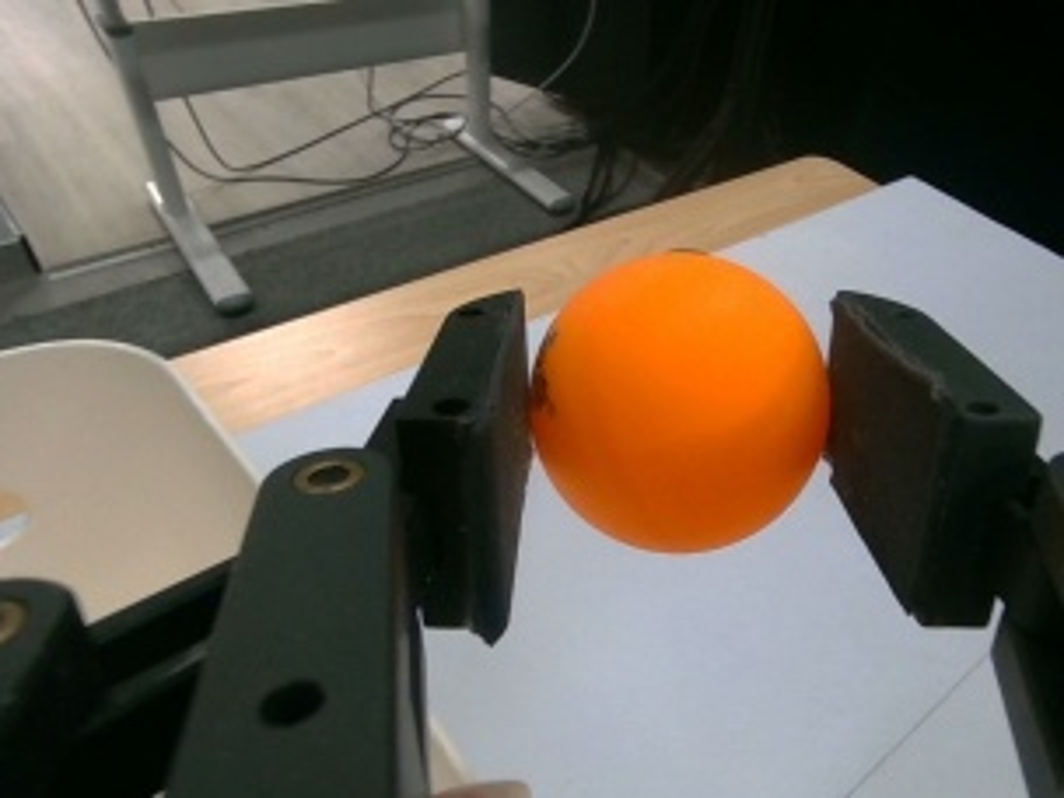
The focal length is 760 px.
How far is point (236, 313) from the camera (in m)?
1.464
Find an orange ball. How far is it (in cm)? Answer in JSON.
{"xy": [677, 372], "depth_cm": 10.4}
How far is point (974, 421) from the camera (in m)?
0.080
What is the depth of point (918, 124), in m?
1.416
